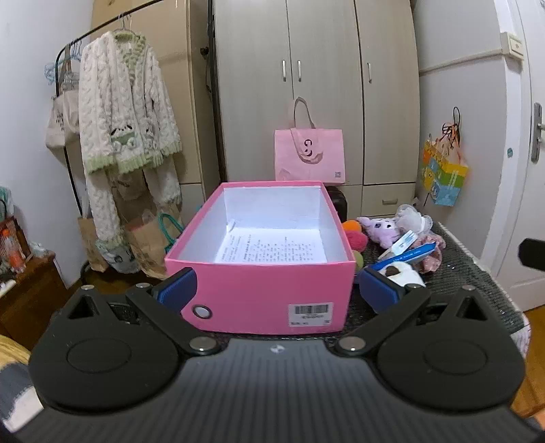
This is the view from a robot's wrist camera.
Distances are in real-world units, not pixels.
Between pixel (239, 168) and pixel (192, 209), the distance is 0.420 meters.
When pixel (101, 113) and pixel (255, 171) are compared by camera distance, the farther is pixel (255, 171).
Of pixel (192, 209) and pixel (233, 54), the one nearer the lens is pixel (233, 54).
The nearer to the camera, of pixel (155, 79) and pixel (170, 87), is pixel (155, 79).
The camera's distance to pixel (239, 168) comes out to 1.234 meters.
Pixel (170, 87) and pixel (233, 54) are 0.395 meters apart.
